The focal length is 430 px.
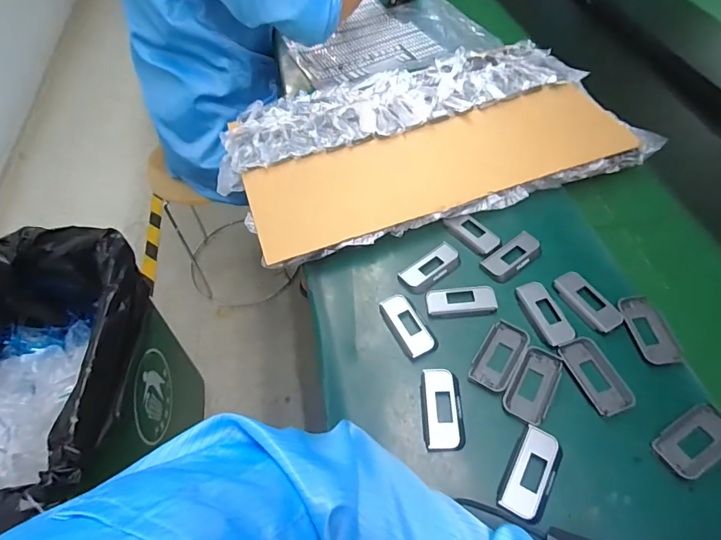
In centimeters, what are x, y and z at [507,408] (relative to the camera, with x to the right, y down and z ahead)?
(13.9, 13.2, 40.7)

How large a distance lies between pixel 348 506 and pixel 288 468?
0.047 m

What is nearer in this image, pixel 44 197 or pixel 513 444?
pixel 513 444

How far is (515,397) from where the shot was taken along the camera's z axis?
41.1cm

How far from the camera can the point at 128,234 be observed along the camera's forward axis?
1.556 m

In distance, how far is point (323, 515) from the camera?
0.278 m

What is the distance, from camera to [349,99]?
0.655m

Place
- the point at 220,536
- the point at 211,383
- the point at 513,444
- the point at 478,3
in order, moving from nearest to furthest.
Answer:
the point at 220,536
the point at 513,444
the point at 478,3
the point at 211,383

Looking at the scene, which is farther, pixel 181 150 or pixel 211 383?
pixel 211 383

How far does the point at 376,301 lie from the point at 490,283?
0.429ft

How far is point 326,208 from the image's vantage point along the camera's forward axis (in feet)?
1.870

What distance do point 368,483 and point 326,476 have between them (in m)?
0.042

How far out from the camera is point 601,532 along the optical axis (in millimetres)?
354

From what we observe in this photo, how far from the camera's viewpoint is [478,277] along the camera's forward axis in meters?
0.492

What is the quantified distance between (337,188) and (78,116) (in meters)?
1.854

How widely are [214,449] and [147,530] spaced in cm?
11.5

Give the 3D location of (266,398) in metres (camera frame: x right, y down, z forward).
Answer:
(-0.258, 0.354, 1.181)

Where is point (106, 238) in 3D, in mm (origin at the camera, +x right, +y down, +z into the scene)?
(-434, -53, 734)

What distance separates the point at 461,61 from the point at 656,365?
52.9cm

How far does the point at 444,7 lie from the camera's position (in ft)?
2.827

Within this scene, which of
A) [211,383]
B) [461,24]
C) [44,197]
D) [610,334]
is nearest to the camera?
[610,334]

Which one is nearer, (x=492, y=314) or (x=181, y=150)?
(x=492, y=314)

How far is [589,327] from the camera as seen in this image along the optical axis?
44.6 centimetres
